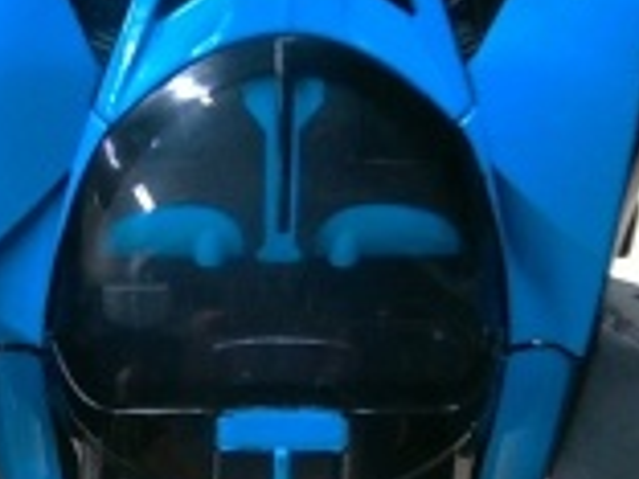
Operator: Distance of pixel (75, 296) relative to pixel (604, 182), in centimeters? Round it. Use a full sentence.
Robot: The direct distance between pixel (604, 182) and pixel (75, 296) works out to 4 cm.
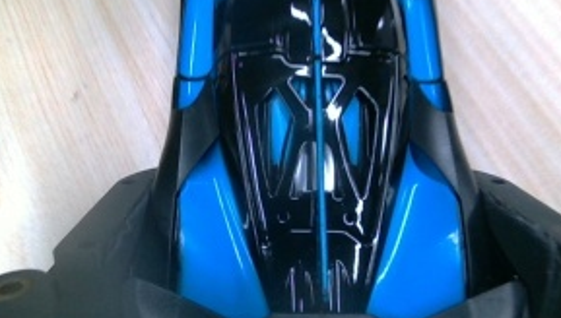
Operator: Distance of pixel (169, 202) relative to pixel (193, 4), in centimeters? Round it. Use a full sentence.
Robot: The direct distance between pixel (193, 4) and pixel (169, 202) works out to 4 cm.
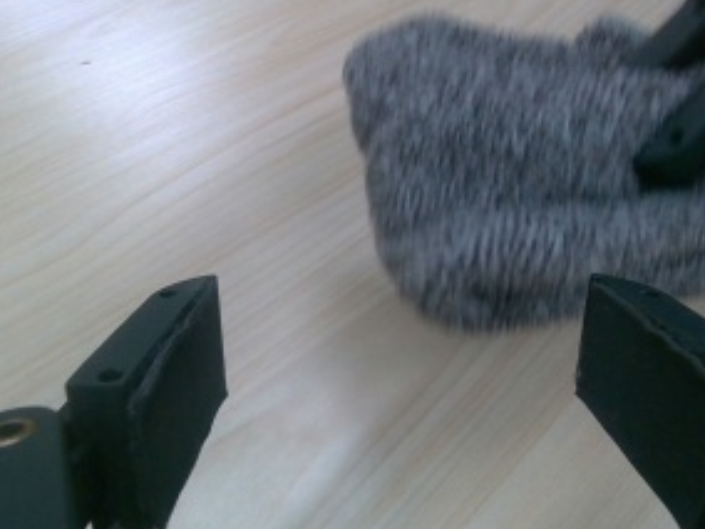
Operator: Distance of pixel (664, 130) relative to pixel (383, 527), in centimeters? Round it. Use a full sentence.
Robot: The direct distance between pixel (383, 527) and pixel (664, 130) works out to 14 cm.
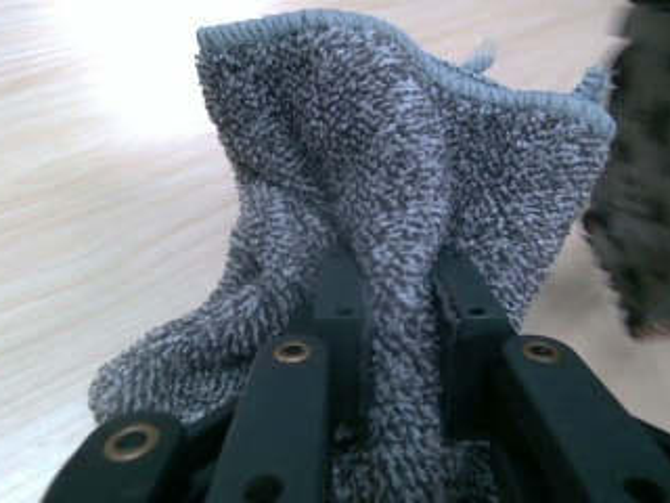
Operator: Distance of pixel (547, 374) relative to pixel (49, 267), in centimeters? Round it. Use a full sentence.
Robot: The direct distance between pixel (49, 267) and pixel (547, 374) works out to 20 cm.
